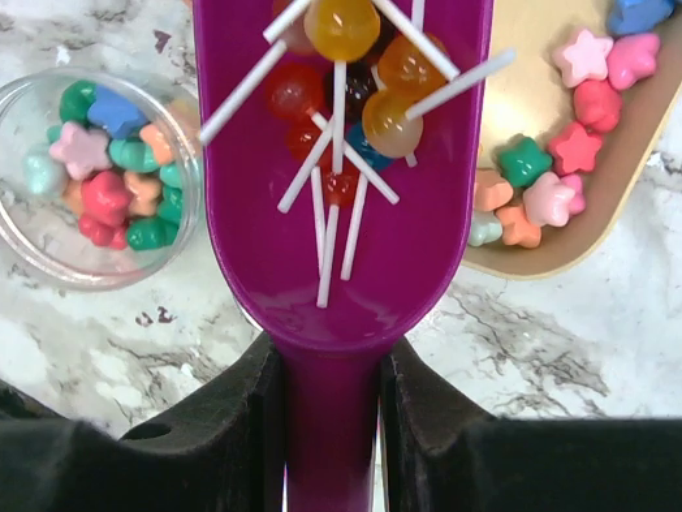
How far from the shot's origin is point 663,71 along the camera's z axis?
0.650ft

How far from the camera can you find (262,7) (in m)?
0.111

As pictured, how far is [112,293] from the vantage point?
273mm

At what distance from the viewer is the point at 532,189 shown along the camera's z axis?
0.222 metres

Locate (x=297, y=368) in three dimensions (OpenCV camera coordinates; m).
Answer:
(-0.010, 0.025, 0.115)

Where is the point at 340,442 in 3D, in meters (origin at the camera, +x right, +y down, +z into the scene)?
(0.000, 0.043, 0.117)

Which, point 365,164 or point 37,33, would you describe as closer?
point 365,164

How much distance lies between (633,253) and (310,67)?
0.211 metres

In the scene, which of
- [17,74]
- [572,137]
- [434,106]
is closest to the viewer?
[434,106]

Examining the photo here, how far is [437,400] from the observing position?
0.085m

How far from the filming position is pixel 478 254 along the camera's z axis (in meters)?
0.226

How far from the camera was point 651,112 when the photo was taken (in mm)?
198

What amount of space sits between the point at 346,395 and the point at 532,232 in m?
0.149

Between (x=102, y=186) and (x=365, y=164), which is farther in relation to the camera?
(x=102, y=186)

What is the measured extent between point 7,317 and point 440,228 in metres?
0.263

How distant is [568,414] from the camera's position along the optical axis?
0.941ft

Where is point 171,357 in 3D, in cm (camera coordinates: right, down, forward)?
(-9.4, 5.6, 28.4)

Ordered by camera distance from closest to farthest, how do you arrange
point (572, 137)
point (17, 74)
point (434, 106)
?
1. point (434, 106)
2. point (572, 137)
3. point (17, 74)

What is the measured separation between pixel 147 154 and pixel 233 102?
4.96 inches

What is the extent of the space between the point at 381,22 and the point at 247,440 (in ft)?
0.292

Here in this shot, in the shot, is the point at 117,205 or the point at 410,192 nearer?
the point at 410,192

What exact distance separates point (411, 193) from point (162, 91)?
162 mm

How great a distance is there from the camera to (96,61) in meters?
0.235
